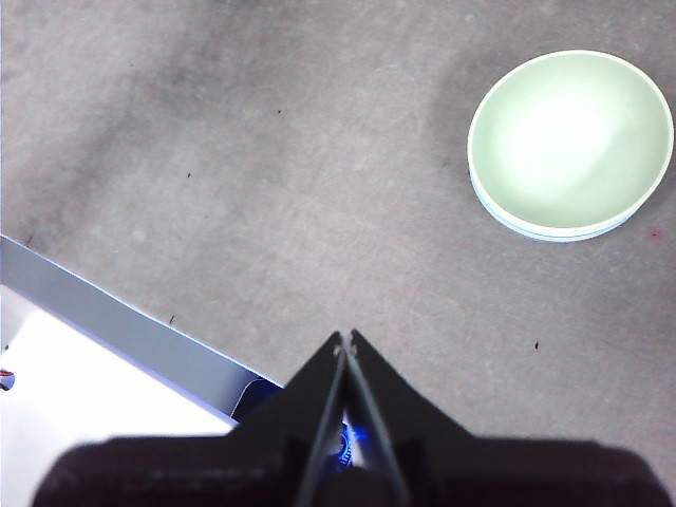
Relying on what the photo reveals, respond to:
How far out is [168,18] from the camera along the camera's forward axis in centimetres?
58.4

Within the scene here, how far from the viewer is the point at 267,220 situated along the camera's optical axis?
484mm

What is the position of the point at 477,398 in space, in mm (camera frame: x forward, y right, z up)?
(394, 109, -121)

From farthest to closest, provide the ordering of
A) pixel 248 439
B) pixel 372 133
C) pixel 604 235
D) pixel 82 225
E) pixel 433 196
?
1. pixel 82 225
2. pixel 372 133
3. pixel 433 196
4. pixel 604 235
5. pixel 248 439

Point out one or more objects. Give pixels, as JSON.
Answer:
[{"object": "pale strip", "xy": [116, 326]}]

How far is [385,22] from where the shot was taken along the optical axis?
506 millimetres

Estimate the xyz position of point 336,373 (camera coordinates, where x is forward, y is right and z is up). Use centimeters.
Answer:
(10.5, -0.2, -2.7)

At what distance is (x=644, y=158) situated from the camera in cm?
34.8

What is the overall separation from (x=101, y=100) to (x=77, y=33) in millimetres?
120

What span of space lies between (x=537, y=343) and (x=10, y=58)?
73.7 centimetres

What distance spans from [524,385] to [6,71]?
73.4cm

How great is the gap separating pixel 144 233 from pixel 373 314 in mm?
268

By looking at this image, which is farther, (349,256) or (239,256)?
(239,256)

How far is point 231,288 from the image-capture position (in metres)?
0.475

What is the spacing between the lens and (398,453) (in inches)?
2.82

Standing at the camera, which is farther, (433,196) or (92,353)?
(92,353)

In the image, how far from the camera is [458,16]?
486 mm

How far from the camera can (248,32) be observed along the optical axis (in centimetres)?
54.8
